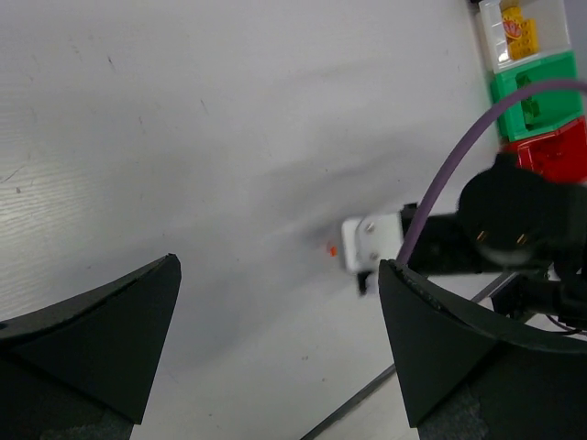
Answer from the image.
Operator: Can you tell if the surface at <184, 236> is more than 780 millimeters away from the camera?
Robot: No.
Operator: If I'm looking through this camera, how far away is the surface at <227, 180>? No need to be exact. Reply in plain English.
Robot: The range from the camera to the surface at <227, 180> is 370 millimeters.
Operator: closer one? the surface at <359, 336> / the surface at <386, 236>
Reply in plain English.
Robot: Comparing how far the surface at <359, 336> and the surface at <386, 236> are from the camera, the nearer is the surface at <386, 236>.
